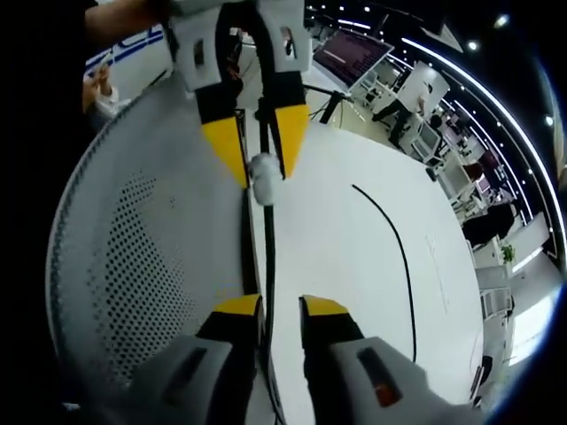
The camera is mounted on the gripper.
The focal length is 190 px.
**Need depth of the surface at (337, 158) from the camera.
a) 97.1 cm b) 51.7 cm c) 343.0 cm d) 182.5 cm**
b

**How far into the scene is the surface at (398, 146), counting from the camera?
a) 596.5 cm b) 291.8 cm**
b

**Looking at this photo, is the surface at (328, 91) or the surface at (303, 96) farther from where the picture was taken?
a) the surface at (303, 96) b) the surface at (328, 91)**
b

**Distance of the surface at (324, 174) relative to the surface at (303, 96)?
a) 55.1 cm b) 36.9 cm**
b

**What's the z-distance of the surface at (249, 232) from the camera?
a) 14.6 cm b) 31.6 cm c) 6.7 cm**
b

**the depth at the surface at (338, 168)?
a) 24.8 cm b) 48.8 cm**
b

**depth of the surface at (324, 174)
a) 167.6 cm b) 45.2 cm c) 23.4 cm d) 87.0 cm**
b

